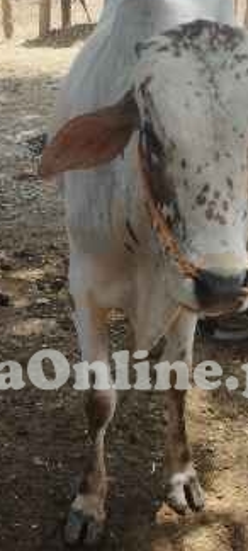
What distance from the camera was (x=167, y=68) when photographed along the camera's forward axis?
7.53 feet

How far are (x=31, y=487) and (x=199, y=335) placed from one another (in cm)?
155

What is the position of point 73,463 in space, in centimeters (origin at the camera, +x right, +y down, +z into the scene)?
(-19, 71, 358)

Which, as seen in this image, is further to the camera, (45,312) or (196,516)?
(45,312)

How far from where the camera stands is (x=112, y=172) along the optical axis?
9.49 ft

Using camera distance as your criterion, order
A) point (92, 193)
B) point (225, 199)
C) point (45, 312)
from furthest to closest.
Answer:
1. point (45, 312)
2. point (92, 193)
3. point (225, 199)

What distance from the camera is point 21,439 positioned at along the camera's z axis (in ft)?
12.2

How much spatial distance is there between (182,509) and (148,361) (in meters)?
1.01

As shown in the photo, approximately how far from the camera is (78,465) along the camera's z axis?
357 cm

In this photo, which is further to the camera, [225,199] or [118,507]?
[118,507]

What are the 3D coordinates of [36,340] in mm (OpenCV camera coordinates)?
(-408, 305, 4440)

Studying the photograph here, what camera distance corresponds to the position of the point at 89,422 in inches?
130

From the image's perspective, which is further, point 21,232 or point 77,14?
point 77,14

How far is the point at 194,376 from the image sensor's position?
14.1ft

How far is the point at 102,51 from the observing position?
3.21 meters

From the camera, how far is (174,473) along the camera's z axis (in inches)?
134

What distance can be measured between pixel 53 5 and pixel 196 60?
1366 cm

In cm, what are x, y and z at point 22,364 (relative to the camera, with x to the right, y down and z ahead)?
(-45, 40, 423)

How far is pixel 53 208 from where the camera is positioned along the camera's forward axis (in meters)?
6.13

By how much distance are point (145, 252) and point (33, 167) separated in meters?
4.22

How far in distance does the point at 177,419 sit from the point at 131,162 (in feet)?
3.59

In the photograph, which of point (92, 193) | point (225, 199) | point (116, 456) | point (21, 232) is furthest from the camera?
point (21, 232)

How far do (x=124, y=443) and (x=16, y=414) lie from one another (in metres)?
0.47
